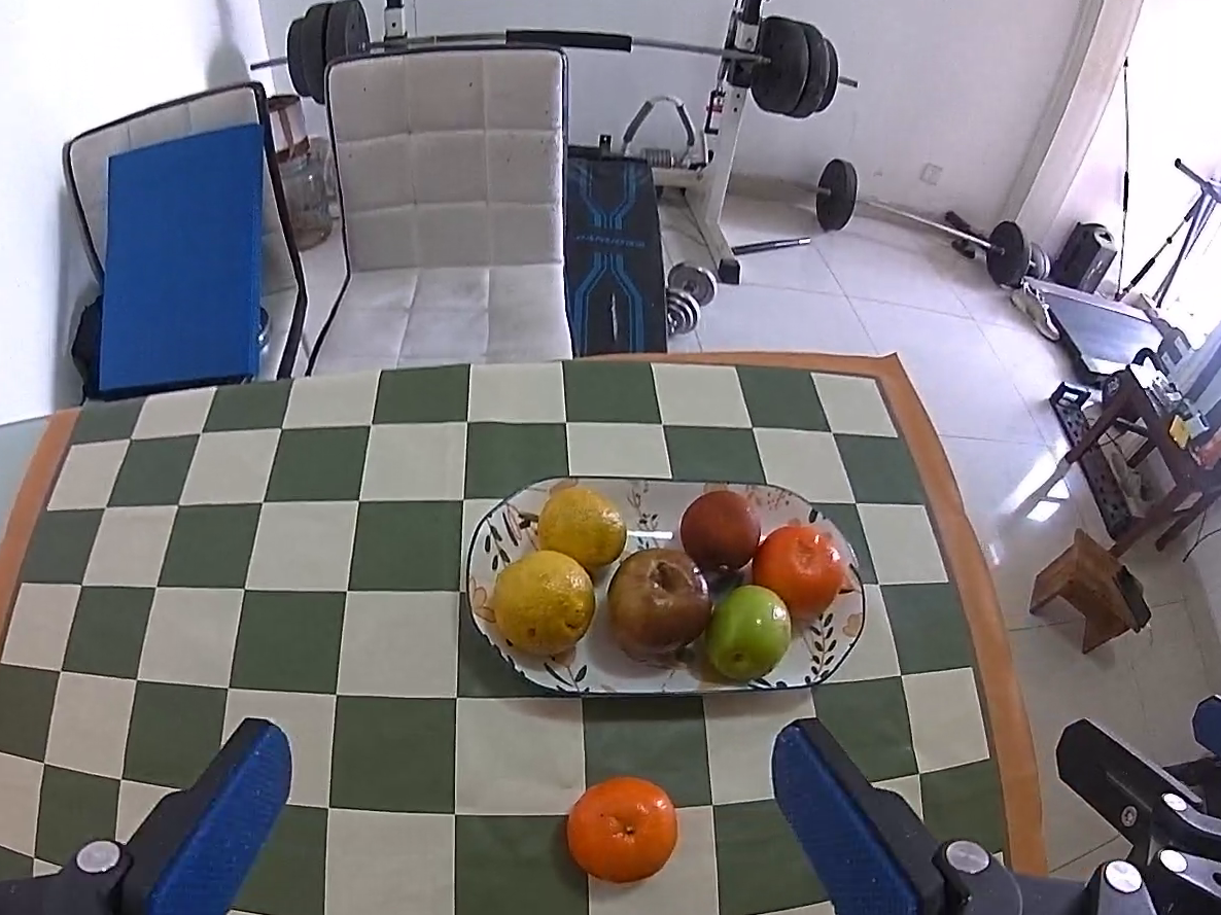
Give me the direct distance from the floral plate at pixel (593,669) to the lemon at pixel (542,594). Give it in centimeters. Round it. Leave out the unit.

7

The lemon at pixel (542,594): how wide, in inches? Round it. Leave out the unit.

2

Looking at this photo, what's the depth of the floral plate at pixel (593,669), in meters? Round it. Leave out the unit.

0.38

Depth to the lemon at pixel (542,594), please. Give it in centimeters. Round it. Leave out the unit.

35

